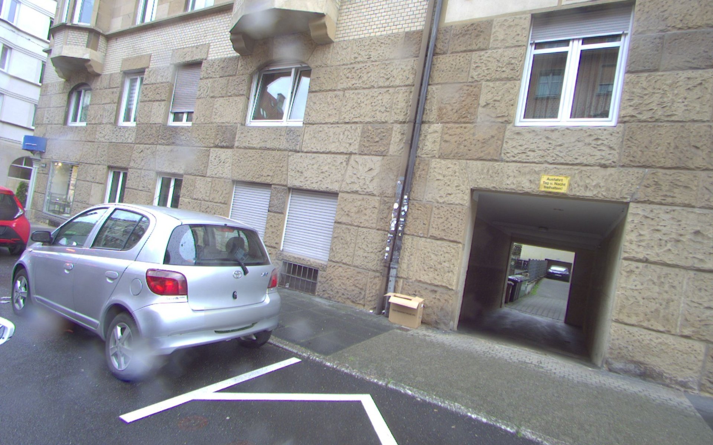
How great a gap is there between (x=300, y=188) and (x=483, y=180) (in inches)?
152

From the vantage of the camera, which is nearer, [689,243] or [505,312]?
[689,243]

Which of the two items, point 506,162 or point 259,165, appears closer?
point 506,162

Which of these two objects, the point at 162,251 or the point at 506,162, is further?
the point at 506,162

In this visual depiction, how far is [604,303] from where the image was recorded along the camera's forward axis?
6.59 metres

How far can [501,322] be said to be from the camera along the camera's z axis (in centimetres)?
1068

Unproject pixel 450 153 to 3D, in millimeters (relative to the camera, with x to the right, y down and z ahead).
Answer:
(1611, -1331, 6418)

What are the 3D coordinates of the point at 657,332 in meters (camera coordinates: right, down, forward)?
(3.96, 1.27, 4.84)

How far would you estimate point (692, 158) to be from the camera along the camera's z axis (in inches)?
188

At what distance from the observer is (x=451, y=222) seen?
6319 mm

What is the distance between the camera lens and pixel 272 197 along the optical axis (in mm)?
8473

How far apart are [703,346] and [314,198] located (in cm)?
661

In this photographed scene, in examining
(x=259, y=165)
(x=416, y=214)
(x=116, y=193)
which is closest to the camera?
(x=416, y=214)

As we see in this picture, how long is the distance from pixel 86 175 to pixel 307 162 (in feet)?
33.2

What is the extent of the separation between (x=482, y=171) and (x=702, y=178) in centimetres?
277

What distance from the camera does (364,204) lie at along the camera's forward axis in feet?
23.6

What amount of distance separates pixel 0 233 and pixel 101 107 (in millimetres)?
7044

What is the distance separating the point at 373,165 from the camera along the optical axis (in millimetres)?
7166

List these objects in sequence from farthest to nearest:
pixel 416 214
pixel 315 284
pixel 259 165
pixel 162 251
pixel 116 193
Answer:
pixel 116 193
pixel 259 165
pixel 315 284
pixel 416 214
pixel 162 251

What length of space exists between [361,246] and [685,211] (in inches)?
191

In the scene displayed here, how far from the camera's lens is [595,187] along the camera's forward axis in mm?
5285

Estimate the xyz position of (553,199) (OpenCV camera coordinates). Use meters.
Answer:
(3.21, -0.52, 6.02)

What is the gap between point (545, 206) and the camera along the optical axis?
22.1ft
